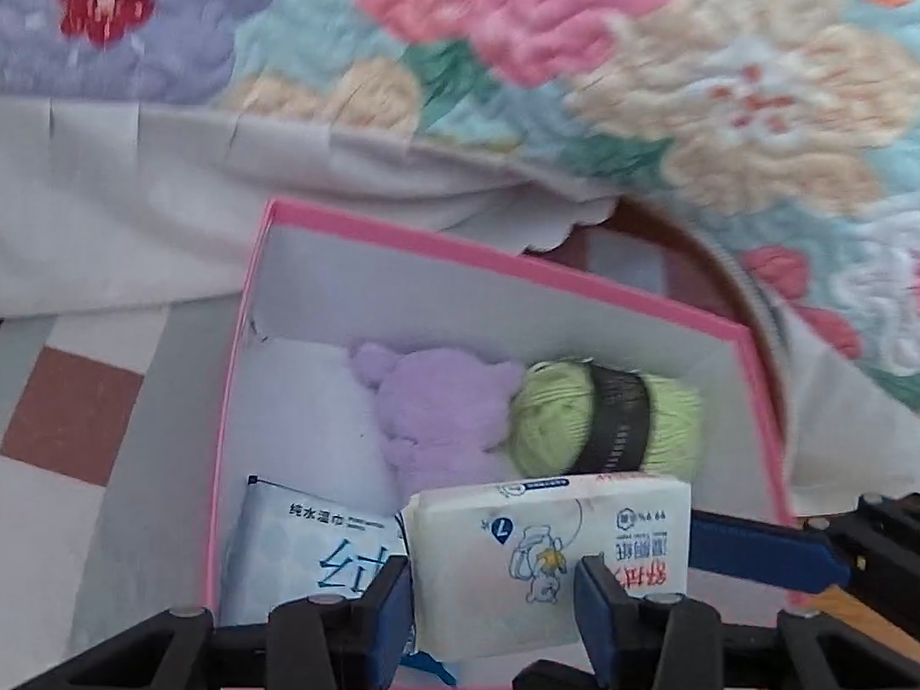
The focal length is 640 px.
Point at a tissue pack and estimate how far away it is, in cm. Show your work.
Position in the image: (494, 556)
Endpoints: (544, 479), (561, 645)
Span in the image = √((561 − 544)² + (645 − 479)²) = 167 px
True span ≈ 4.3 cm
Distance from the camera = focal length × true span / span in the image = 640 × 4.3 / 167 = 16.5 cm
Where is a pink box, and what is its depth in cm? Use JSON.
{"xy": [334, 282], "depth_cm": 31.1}
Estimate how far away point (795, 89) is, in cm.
23.0
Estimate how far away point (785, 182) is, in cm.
28.0
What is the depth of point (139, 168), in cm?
26.3
